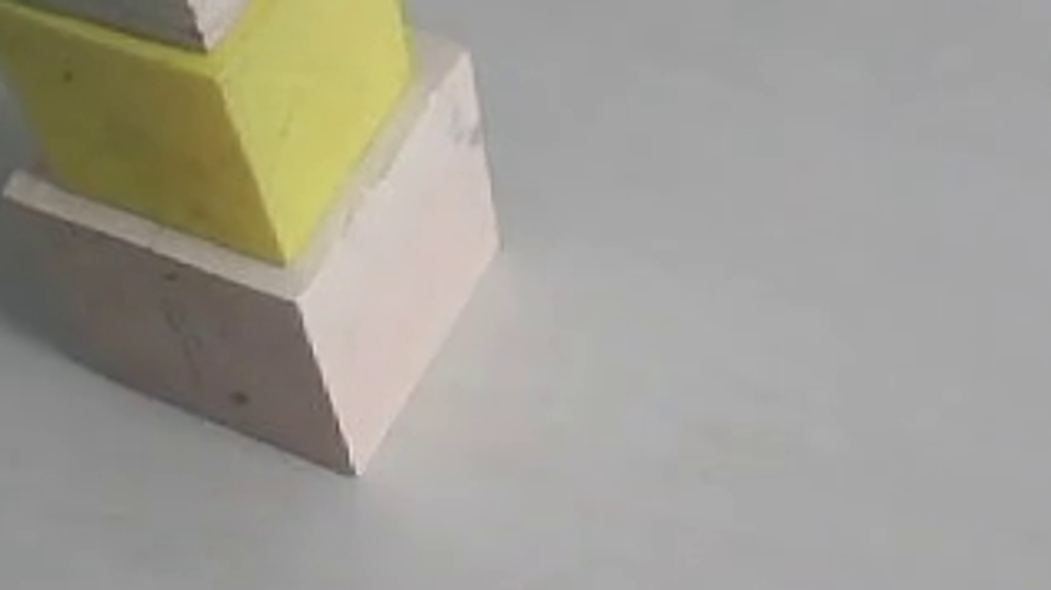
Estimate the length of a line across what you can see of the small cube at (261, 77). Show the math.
True size ~ 8.3 cm
Endpoints: (40, 153), (402, 29)
Size in pixels = sqrt((402 - 40)**2 + (153 - 29)**2) = 383 px
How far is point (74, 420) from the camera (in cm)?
42.9
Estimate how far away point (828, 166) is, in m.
0.458
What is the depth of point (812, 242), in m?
0.445
